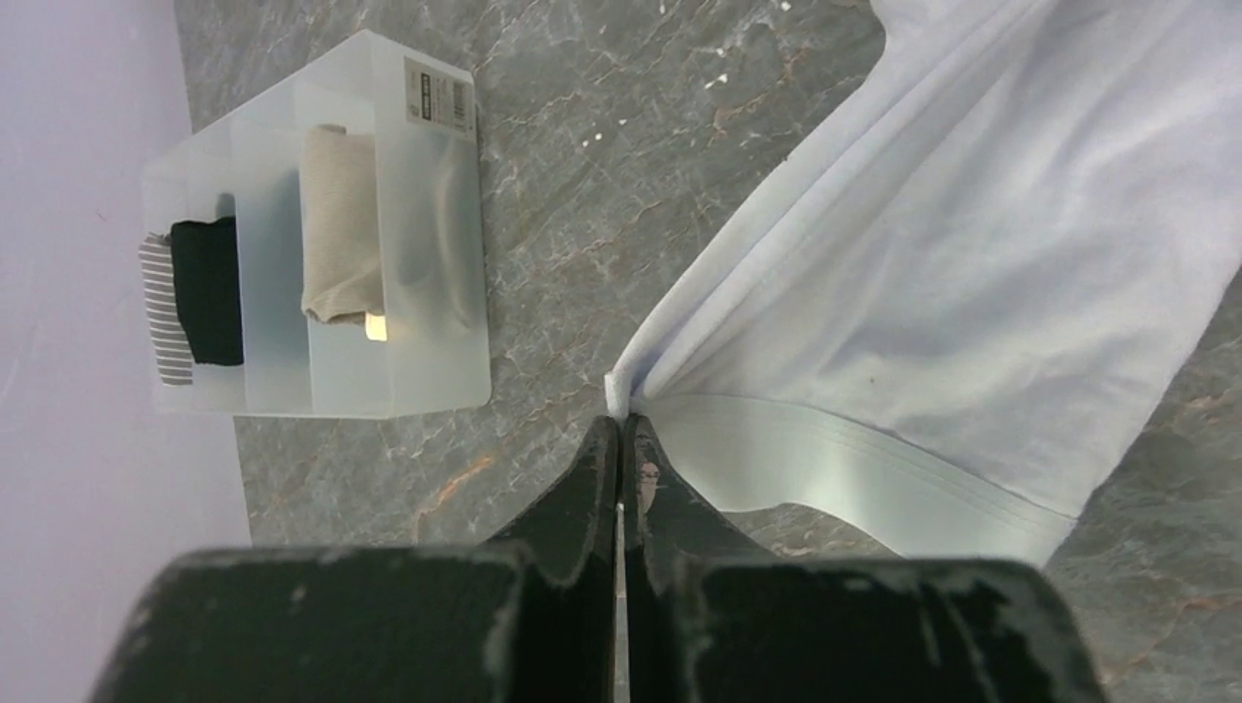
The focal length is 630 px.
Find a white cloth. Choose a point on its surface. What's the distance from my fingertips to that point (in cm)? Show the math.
Where the fingertips would meet: pixel (622, 432), depth ≈ 14.9 cm
White cloth: pixel (898, 365), depth ≈ 19.1 cm
Ahead = object depth - fingertip depth = 19.1 - 14.9 = 4.2 cm
Right of the fingertips ≈ 8.3 cm
Down from the fingertips ≈ -1.5 cm
Straight-line distance = sqrt(ahead^2 + right^2 + down^2) = sqrt(4.2^2 + 8.3^2 + (-1.5)^2) = 9.4 cm
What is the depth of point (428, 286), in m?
0.289
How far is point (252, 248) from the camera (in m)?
0.353
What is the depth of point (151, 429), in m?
0.500
